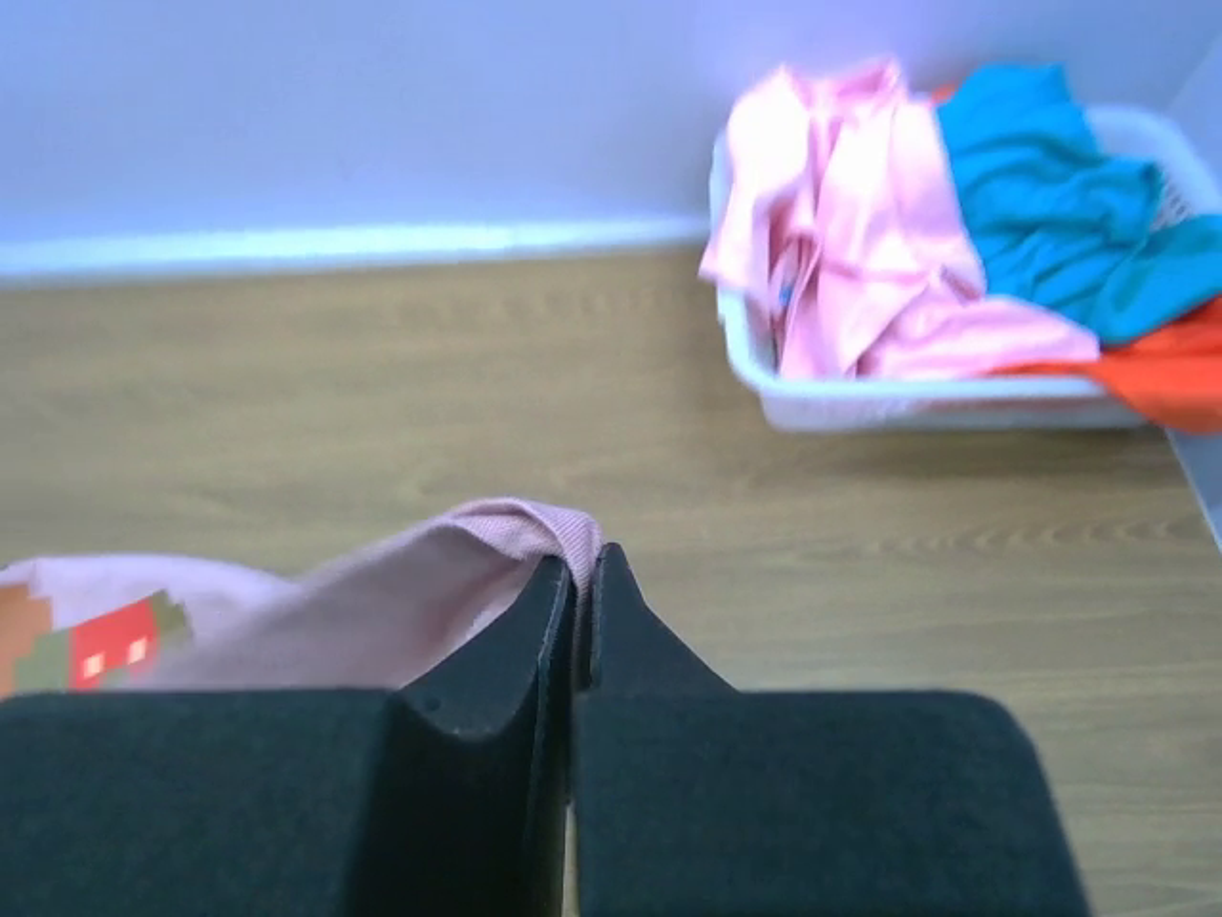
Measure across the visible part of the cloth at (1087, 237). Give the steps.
Real span: about 21.8 cm
Edges: (943, 103), (1173, 318)
Span in pixels = sqrt((1173 - 943)^2 + (318 - 103)^2) = 315 px
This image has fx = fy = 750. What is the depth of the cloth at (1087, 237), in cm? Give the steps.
Distance from the camera = focal length * real span / span in pixels = 750 * 21.8 / 315 = 51.9 cm
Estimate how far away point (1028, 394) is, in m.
0.45
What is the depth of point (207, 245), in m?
0.69
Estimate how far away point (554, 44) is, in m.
0.54
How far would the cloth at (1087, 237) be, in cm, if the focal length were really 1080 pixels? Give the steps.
Distance from the camera = focal length * real span / span in pixels = 1080 * 21.8 / 315 = 74.7 cm
